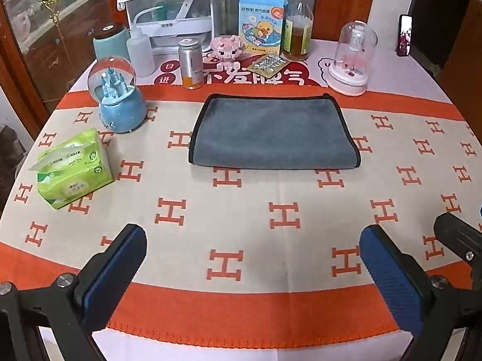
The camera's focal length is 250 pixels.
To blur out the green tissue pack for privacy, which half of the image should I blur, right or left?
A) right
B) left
B

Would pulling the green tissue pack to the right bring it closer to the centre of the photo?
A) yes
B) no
A

